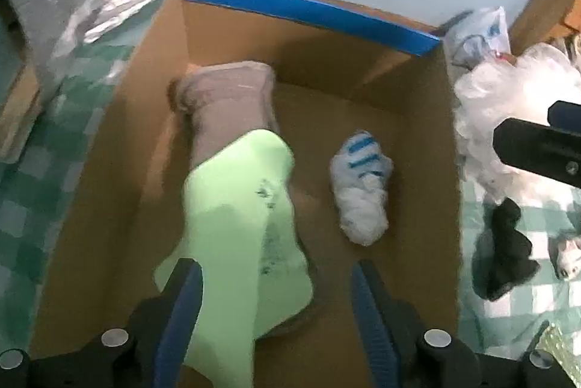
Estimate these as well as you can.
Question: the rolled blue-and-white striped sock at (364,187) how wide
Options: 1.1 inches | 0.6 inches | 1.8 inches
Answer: 1.8 inches

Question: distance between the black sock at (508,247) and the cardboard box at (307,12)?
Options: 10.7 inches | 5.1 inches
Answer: 10.7 inches

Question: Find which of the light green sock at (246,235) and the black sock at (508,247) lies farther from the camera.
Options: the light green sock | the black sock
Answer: the black sock

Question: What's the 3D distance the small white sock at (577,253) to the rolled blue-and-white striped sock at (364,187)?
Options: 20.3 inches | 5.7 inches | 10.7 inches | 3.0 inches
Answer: 10.7 inches

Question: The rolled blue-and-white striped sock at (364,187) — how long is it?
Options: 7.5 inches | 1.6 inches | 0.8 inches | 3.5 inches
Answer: 3.5 inches

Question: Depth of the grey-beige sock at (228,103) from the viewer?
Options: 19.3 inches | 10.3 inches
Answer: 10.3 inches

